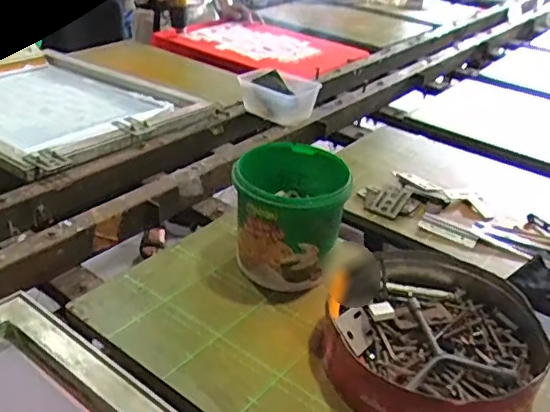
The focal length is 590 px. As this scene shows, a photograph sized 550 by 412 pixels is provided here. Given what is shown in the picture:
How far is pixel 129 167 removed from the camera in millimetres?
1104

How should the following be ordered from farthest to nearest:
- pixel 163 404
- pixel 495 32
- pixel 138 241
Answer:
pixel 138 241 > pixel 495 32 > pixel 163 404

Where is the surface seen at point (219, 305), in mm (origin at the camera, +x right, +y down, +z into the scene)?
(-77, 138, 812)

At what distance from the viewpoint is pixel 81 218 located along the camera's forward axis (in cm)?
89.7

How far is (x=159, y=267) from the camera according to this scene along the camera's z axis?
0.888 metres

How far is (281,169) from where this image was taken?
0.886 meters

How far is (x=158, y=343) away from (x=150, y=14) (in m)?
1.539

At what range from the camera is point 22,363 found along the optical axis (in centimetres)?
68.0

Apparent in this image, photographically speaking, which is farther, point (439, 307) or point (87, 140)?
point (87, 140)

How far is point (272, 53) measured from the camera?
174.2cm

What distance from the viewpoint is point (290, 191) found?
88.8 centimetres

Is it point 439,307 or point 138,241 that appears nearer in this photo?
point 439,307

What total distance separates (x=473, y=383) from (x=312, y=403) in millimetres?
188

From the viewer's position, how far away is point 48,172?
38.58 inches

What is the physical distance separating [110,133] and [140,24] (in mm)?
1069

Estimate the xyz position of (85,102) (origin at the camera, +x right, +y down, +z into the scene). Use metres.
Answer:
(-0.422, -0.230, 1.304)

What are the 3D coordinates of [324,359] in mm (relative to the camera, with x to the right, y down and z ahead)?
(60, 188, 715)

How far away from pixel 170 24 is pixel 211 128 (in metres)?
0.861

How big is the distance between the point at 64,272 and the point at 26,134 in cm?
40.2

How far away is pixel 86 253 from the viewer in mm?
886

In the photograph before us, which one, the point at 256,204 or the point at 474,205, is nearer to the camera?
the point at 256,204

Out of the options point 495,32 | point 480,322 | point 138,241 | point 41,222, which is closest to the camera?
point 480,322

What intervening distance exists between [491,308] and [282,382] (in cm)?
30.6
